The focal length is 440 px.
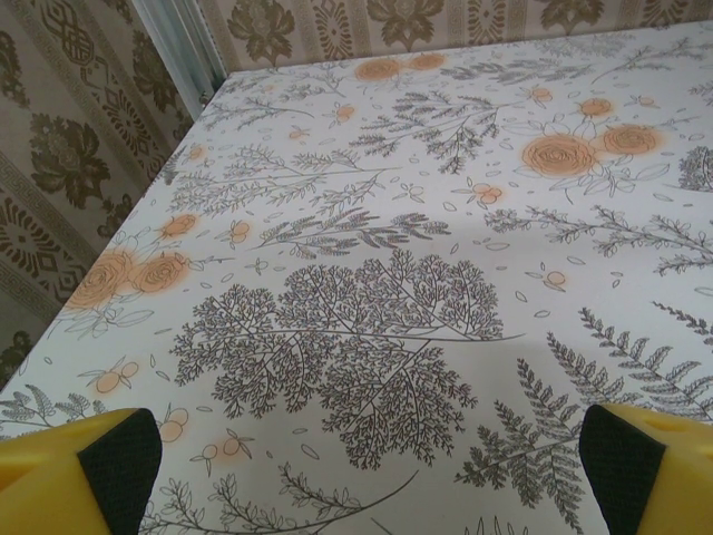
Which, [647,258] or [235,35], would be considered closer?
[647,258]

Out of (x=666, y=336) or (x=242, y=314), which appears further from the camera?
(x=242, y=314)

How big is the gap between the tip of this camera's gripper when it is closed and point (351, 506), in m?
0.078

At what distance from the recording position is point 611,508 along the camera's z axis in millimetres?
84

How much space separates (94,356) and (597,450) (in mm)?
227

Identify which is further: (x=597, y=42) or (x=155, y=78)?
(x=155, y=78)

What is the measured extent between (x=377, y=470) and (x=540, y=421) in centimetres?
6.3

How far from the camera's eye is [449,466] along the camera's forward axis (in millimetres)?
156

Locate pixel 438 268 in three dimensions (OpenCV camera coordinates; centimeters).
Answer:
(3.9, 0.0, 21.6)

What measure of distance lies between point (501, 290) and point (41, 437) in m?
0.175

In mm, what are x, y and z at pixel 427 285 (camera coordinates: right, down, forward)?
(32, 9, 210)

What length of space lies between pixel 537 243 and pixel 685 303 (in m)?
0.066

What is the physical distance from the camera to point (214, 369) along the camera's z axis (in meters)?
0.201

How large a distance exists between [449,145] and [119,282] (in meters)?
0.218

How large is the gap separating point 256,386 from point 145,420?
10.4 cm

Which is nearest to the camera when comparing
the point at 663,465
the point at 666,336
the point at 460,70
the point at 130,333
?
the point at 663,465

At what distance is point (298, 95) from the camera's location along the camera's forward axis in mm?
363

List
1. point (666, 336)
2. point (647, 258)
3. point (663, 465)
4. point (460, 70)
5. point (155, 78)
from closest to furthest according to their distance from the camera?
point (663, 465) → point (666, 336) → point (647, 258) → point (460, 70) → point (155, 78)

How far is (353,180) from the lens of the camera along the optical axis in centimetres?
27.4

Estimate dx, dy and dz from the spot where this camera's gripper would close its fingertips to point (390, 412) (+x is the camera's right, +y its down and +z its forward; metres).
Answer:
(0.010, 0.023, 0.079)

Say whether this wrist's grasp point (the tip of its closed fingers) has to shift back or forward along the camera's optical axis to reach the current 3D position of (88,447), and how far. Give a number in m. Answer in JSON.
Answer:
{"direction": "back", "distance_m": 0.021}

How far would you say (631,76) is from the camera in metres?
0.294

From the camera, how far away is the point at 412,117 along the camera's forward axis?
309 millimetres

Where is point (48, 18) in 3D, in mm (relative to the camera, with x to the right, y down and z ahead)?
(-225, -180, 311)

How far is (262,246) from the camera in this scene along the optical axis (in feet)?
0.819

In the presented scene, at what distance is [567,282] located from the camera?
0.646ft

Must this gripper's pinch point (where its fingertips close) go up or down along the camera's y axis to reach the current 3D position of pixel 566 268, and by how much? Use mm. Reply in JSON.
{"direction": "up", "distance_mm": 34}
